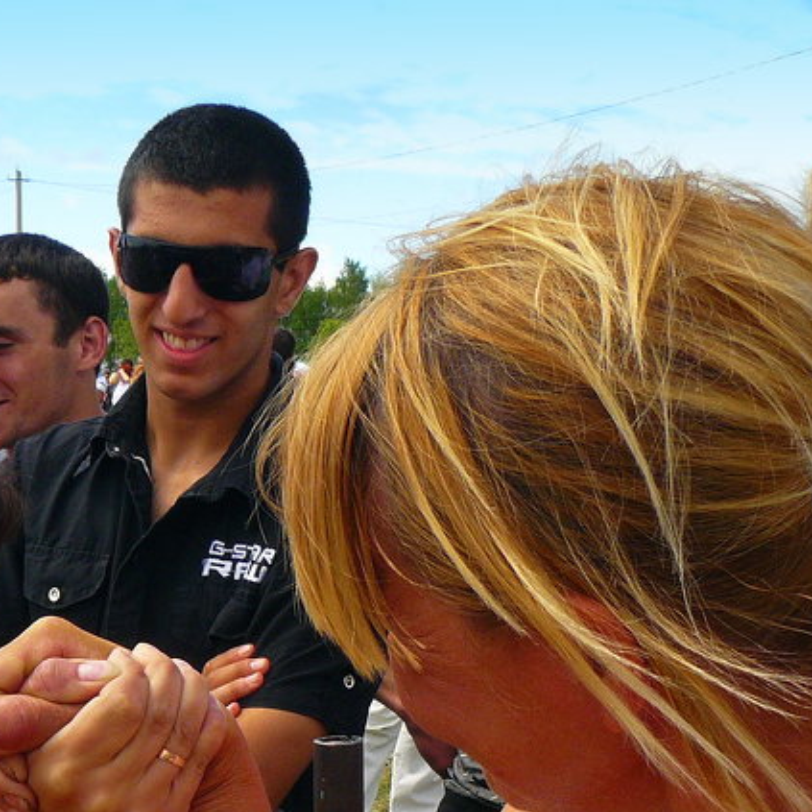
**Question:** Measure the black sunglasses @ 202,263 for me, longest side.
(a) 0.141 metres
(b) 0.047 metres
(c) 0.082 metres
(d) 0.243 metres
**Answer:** a

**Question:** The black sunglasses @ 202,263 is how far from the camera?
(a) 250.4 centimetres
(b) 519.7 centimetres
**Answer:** a

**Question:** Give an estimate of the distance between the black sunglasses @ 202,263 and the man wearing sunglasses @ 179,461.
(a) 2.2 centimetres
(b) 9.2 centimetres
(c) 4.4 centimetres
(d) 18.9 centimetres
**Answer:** d

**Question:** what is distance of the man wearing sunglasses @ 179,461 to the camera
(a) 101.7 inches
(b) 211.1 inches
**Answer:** a

